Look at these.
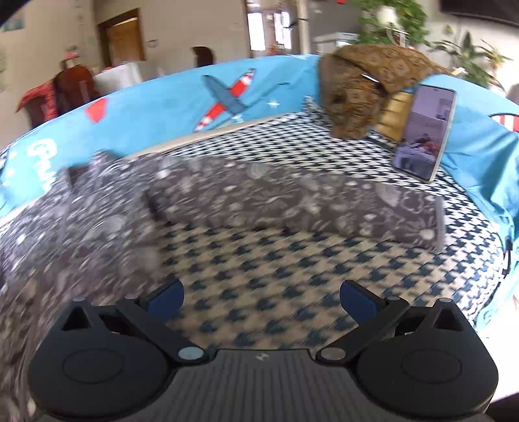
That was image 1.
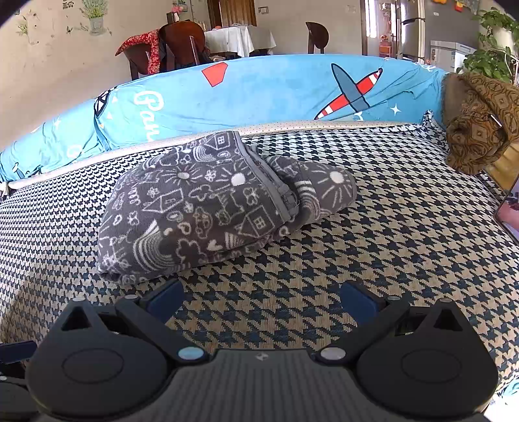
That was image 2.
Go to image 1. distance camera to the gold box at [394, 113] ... 367 mm
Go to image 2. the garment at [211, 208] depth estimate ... 241 mm
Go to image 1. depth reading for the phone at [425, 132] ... 281 mm
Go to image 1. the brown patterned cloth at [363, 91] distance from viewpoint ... 339 mm
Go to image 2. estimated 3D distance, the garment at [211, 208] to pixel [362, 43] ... 4179 mm
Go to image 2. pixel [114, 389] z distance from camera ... 37 mm
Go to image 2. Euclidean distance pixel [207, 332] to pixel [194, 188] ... 161 mm
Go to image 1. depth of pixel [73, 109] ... 1111 mm
